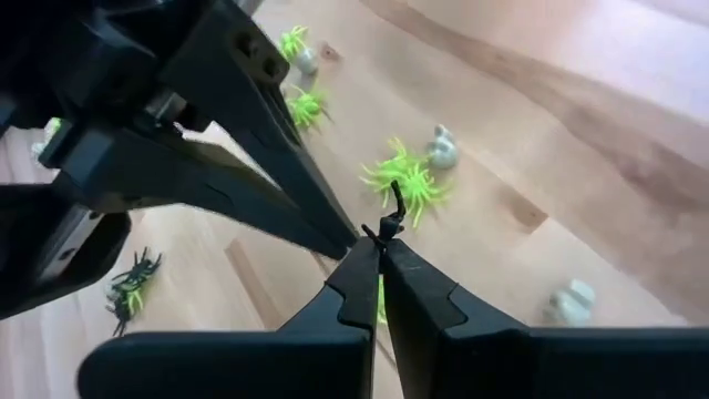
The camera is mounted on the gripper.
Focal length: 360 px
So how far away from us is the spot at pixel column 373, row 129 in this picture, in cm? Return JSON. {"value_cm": 18.7}
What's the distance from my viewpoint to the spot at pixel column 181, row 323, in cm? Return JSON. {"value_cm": 21.2}
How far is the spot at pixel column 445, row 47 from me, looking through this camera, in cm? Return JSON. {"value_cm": 18.1}
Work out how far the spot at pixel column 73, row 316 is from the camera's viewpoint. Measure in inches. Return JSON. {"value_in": 10.5}
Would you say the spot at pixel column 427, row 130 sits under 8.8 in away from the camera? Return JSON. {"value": true}
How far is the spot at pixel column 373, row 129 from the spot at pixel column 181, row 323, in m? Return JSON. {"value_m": 0.159}
